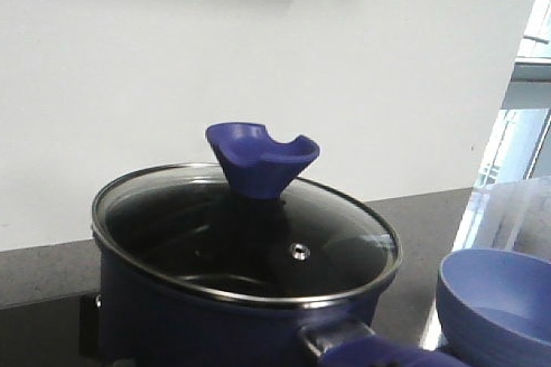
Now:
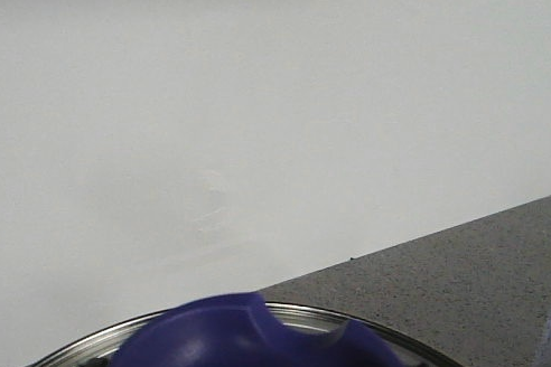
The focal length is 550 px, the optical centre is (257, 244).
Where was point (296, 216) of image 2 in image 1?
hidden
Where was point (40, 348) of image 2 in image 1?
[71, 233]
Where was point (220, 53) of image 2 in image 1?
[219, 45]
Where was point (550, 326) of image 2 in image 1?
[420, 261]
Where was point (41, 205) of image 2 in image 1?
[92, 127]
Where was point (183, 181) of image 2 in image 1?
[183, 129]
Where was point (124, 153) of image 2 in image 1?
[149, 102]
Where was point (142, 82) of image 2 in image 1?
[168, 56]
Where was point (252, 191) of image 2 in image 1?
hidden
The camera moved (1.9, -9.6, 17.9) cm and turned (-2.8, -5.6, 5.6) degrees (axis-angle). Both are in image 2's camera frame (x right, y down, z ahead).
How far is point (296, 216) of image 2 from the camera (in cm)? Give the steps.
Match in image 1: hidden, so can't triangulate
Estimated depth ≈ 45.5 cm
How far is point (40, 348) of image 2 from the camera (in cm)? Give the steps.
Match in image 1: (71, 233)
Lens distortion: small
Corrected for the turn = (71, 233) rotated by (2.8, 5.6, -5.6) degrees = (127, 222)
Shift in y = 222 − 348 = -126 px
Pixels from centre = 222 − 244 = -22 px
Depth = (focal length × move down − pixels from centre × move ahead) / shift = (550 × (-9.6) − (-22) × 17.9) / (-126) = (-5280 − (-393.8)) / (-126) = -4886.2 / (-126) = 38.8 cm
